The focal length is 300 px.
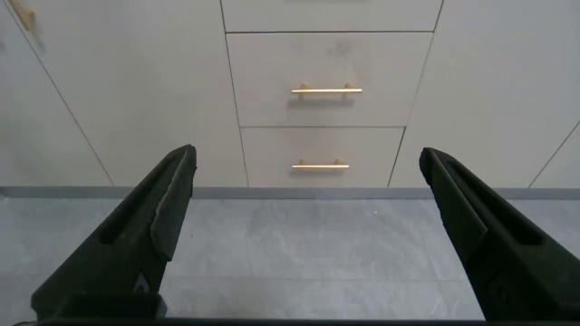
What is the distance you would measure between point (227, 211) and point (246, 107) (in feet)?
1.221

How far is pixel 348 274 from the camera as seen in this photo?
29.70 inches

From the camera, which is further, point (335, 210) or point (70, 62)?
point (335, 210)

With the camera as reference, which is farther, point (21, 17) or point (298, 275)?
point (298, 275)

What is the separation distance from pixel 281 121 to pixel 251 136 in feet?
0.277

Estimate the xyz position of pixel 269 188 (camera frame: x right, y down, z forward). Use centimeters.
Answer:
(-5.4, 7.6, 83.3)

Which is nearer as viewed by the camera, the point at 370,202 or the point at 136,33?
the point at 136,33

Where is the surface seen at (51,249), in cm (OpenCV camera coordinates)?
(-66.2, 24.5, 82.1)

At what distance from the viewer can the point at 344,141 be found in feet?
2.371

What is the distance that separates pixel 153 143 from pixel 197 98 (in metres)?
0.188

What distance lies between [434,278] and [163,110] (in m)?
0.781

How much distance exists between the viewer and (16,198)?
95.0 cm

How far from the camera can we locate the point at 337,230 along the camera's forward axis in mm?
847

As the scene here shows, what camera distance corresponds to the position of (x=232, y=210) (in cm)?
90.0

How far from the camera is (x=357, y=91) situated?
2.047 feet

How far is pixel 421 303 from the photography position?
70.8 centimetres

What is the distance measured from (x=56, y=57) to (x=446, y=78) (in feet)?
2.623

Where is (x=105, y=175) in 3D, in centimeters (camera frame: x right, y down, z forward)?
(-51.1, 3.8, 82.4)

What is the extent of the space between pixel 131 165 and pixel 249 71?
1.432 feet

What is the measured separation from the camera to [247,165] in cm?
78.0

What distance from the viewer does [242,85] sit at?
0.629 m
